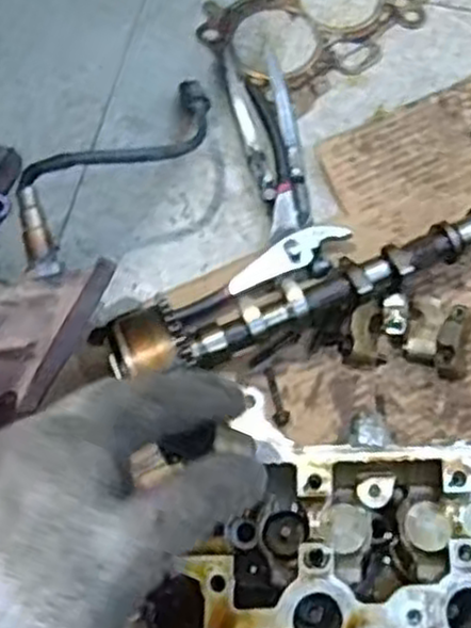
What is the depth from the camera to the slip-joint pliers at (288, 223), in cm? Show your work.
Edge pixels: (227, 47), (230, 296)
Actual size across the line of sight ≈ 19.5 cm
Size in pixels = √((230 − 227)² + (296 − 47)²) = 249 px
Focal length ≈ 800 px
Depth = focal length × actual size / size in pixels = 800 × 19.5 / 249 = 62.7 cm
